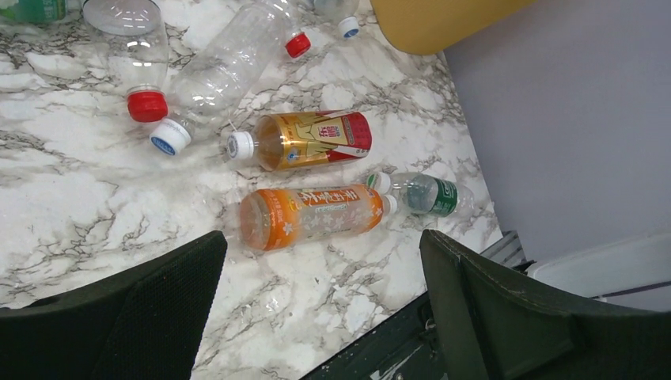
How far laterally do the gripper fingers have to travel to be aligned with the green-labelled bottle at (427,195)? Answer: 5.8 in right
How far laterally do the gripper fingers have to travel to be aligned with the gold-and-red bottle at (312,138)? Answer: 0.8 in left
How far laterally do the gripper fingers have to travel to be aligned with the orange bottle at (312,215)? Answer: 0.8 in left
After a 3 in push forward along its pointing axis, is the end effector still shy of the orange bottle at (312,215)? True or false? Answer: true
